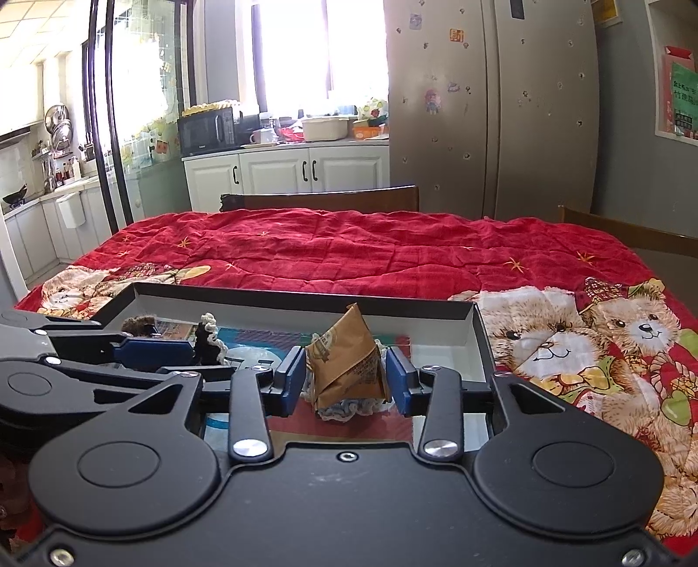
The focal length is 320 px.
In terms of distance to the camera, between pixel [608, 128] and pixel [321, 162] the larger belongs to pixel [321, 162].
Pixel [590, 104] lies at roughly 91.8 centimetres from the camera.
Depth comparison of pixel [98, 314] and pixel [271, 43]: the farther is pixel [271, 43].
Weighing pixel [616, 247] against pixel [98, 352] for camera distance, the nearer is pixel [98, 352].
